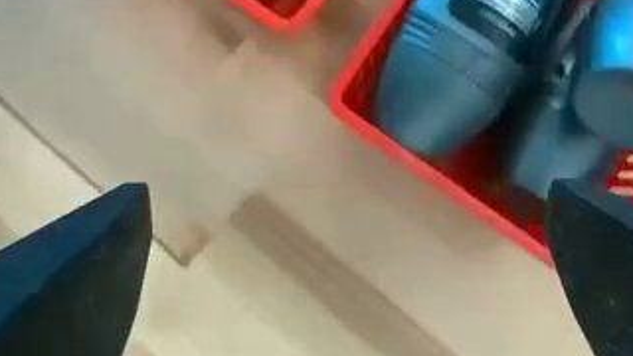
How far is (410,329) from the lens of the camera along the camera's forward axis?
268mm

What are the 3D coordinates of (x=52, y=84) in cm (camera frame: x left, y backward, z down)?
(11.0, -26.4, -3.9)

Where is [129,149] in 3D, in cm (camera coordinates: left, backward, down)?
(7.7, -26.4, -1.2)

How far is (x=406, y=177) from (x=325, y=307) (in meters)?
0.063

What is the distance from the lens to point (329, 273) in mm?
267

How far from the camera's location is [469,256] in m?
0.272

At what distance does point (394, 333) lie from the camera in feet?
0.877

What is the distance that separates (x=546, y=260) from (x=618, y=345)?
0.402ft

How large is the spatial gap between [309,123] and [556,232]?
0.164 m

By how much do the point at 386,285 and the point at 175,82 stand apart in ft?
0.399

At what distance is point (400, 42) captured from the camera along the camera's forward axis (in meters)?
0.213

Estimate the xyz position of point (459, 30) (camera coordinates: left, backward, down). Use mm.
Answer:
(-46, -205, -48)

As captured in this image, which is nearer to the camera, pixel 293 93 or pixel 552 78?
pixel 552 78

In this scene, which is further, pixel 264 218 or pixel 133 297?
pixel 264 218

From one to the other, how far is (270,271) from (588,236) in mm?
172

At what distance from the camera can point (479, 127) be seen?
0.726 ft

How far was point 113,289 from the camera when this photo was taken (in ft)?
0.300

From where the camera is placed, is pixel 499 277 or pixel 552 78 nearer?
pixel 552 78

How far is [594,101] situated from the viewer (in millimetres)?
198

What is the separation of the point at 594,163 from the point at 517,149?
1.10 inches

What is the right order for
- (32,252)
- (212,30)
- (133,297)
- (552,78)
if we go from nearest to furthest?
1. (32,252)
2. (133,297)
3. (552,78)
4. (212,30)

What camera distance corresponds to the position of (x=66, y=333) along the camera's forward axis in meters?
0.078

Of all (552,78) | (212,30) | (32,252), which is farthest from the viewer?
(212,30)
